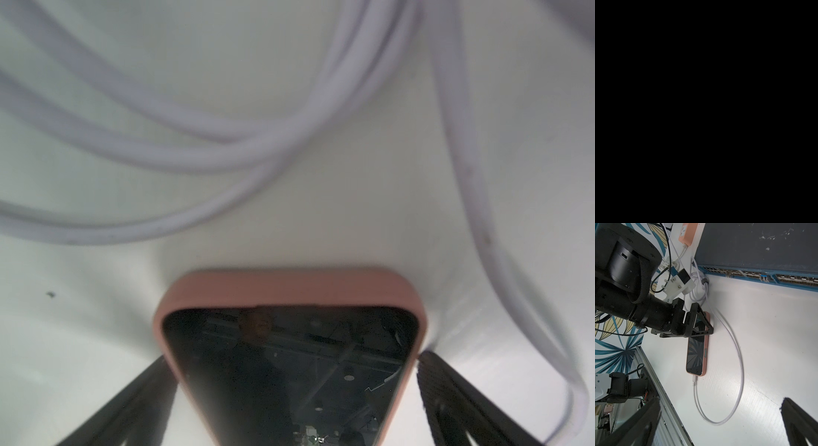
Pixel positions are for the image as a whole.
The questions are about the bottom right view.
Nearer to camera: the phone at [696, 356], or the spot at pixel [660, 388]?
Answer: The phone at [696, 356].
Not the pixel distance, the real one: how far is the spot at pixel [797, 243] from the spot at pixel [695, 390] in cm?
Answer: 32.7 centimetres.
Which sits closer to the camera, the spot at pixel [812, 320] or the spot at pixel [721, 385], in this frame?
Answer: The spot at pixel [812, 320].
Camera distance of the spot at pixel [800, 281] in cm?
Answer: 15.6 centimetres.
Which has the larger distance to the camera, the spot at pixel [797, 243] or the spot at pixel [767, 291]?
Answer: The spot at pixel [767, 291].
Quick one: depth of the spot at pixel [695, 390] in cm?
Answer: 32.2 centimetres.
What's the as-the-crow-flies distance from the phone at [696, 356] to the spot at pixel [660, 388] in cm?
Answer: 23.8 centimetres.
